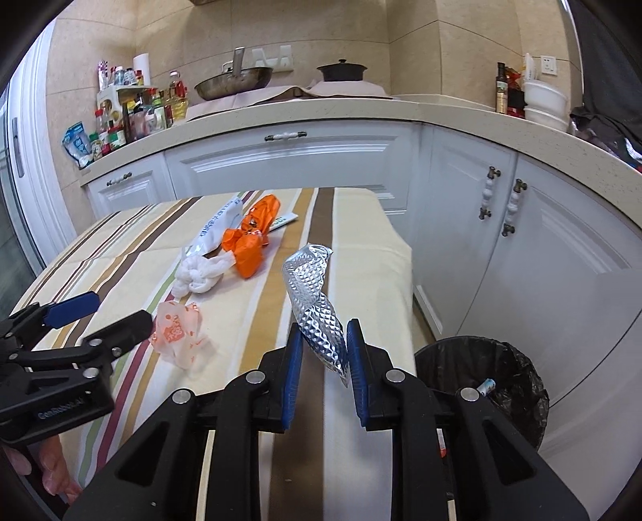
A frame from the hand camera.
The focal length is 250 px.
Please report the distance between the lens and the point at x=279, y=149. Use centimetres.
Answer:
64.2
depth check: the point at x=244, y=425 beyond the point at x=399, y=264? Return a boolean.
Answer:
False
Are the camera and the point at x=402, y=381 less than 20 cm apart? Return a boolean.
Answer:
True
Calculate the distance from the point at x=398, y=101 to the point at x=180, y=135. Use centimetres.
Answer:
63.6
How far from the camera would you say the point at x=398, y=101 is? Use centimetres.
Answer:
56.4
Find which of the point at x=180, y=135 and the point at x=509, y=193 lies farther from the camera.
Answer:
point at x=180, y=135
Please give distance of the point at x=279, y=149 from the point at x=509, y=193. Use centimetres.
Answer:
59.6
